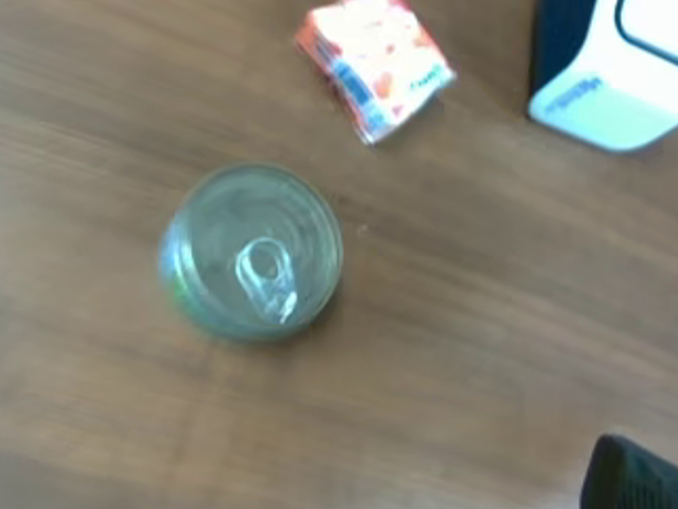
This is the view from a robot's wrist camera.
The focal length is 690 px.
Prompt: I'm wondering whether the can is less wide than 4 cm. Reply YES or NO.
Response: NO.

